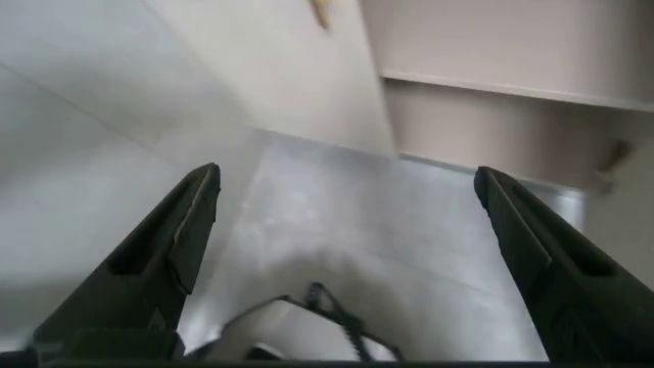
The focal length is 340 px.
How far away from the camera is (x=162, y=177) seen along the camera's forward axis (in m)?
0.71

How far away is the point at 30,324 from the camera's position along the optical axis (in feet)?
1.88

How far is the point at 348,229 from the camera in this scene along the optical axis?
0.92 metres

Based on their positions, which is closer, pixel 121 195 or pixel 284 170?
pixel 121 195

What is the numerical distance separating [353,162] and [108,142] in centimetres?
59.6

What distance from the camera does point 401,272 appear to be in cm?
83.5

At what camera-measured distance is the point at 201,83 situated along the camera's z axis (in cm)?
68.8

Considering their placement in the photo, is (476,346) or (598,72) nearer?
(598,72)

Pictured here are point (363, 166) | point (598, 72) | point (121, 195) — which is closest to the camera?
point (598, 72)

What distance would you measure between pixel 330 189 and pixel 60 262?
629 millimetres

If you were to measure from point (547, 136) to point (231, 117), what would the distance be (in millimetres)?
702

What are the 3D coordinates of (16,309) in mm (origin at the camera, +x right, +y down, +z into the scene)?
(-513, 211, 549)

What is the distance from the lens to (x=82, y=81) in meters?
0.51

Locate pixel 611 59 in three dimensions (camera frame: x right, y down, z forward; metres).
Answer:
(0.402, -0.173, 0.465)

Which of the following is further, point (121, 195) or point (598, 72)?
point (121, 195)

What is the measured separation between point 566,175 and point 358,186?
1.575ft

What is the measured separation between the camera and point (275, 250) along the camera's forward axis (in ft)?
3.22

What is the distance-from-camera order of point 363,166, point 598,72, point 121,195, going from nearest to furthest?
point 598,72 → point 121,195 → point 363,166

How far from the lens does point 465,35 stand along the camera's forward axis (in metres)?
0.55

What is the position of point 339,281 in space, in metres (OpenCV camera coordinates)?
(0.037, 0.263, 0.884)

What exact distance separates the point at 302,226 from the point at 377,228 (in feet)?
0.72

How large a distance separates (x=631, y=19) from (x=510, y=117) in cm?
27.4

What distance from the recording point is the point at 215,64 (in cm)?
63.7
